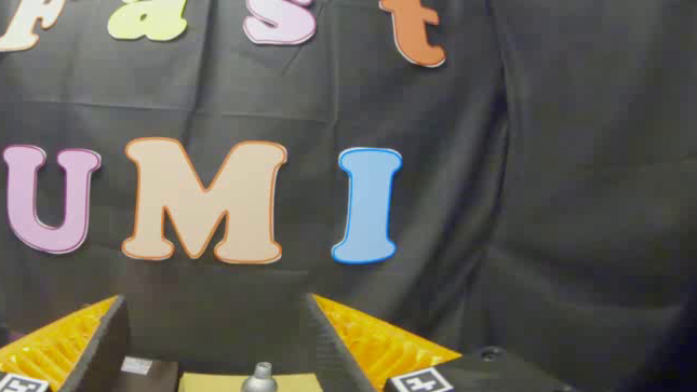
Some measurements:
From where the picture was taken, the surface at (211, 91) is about 73.1 cm away.
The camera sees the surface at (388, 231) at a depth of 83.8 cm.
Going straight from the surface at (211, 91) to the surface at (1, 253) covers 75.1 cm.
